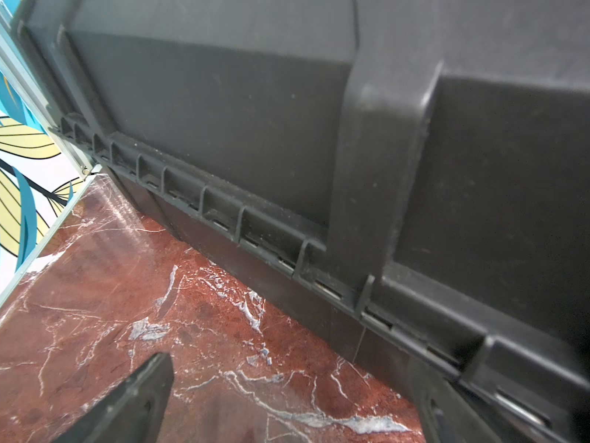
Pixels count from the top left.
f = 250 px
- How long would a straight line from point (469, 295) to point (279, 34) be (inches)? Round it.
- roughly 4 inches
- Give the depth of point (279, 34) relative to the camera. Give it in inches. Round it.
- roughly 3 inches
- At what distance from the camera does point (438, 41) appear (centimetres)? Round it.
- roughly 5 centimetres
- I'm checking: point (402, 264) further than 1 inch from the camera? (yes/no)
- yes
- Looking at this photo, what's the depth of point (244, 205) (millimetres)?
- roughly 109 millimetres
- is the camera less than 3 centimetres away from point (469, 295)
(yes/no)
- no
